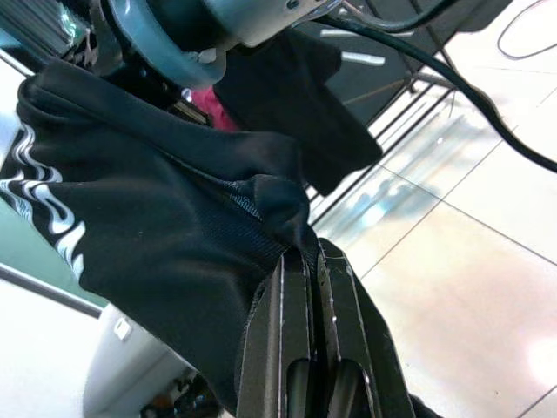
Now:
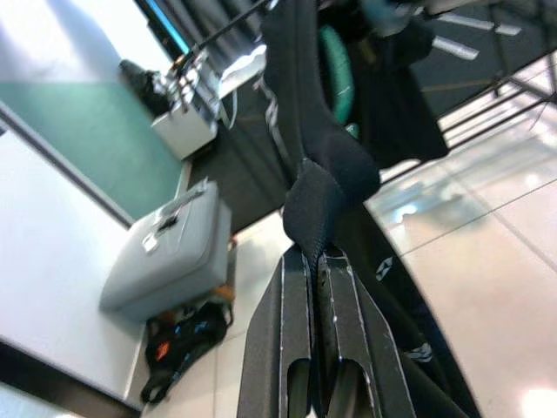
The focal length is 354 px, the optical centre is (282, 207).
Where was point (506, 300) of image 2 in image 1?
[480, 282]
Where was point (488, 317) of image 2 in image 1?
[469, 303]
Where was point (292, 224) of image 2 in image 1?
on the gripper
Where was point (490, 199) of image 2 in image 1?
[438, 188]
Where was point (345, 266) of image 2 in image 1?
on the gripper
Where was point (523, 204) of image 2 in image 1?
[467, 185]
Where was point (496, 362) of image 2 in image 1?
[490, 346]
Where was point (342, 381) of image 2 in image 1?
on the gripper
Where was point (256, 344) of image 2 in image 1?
on the gripper
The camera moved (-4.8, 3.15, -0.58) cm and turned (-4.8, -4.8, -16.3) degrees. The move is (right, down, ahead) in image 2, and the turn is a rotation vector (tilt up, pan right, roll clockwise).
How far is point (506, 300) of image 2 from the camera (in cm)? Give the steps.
Same point in image 1: (480, 282)
Lens distortion: small
Without the rotation = (480, 282) rotated by (4.8, 4.8, 16.3) degrees = (489, 313)
Shift in x = 489 - 506 = -17 px
Pixels from centre = 489 - 282 = 207 px
Depth = (focal length · move right - pixels from centre · move ahead) / shift = (354 · (-4.8) - 207 · (-0.58)) / (-17) = (-1699.2 - (-120.06)) / (-17) = -1579.14 / (-17) = 92.9 cm
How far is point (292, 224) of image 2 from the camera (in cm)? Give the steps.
Same point in image 1: it moves with the camera, so can't triangulate
Depth by eye ≈ 10.2 cm
